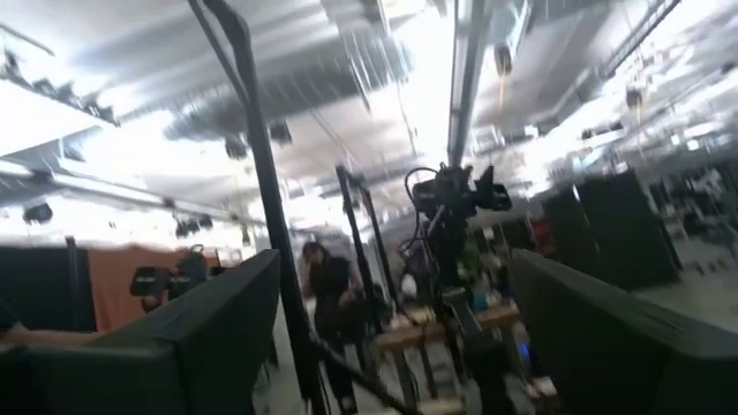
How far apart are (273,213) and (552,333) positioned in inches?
31.68

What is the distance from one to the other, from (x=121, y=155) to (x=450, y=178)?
12.131 ft

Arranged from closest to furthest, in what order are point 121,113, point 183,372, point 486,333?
point 183,372 < point 486,333 < point 121,113

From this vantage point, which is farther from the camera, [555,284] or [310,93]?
[310,93]

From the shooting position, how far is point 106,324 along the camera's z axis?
2175 mm

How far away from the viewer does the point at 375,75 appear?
3038mm

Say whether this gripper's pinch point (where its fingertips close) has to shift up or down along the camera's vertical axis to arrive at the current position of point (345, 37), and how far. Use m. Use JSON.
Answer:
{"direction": "up", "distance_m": 1.220}

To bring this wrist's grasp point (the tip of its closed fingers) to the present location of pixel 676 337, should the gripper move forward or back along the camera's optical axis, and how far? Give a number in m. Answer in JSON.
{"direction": "back", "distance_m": 0.048}

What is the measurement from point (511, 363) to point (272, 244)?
0.55 metres

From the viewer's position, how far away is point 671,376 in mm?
59

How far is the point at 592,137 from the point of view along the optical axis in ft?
15.84

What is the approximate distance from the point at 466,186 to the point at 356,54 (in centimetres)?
242.9

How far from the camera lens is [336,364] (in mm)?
768

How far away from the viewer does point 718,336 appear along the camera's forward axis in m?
0.06

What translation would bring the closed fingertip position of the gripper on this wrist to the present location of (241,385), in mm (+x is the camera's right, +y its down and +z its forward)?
(-37, 19, -31)

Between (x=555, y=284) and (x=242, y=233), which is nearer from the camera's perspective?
(x=555, y=284)

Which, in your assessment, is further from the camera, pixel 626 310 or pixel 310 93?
pixel 310 93

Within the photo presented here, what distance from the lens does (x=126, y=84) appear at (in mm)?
2704

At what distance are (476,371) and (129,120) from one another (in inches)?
130.51

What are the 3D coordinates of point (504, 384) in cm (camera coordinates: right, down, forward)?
(26.2, 34.2, 70.9)

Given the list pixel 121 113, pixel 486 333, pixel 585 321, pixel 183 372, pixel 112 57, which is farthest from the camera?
pixel 121 113

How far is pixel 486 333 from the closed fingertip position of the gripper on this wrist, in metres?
0.71

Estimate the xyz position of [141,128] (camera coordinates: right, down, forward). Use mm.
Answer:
(-1913, -654, 3132)

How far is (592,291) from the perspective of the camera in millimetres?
79

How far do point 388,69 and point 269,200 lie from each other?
243.9 centimetres

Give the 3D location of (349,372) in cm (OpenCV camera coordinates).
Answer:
(-3.6, 33.9, 75.6)

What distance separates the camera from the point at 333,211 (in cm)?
492.7
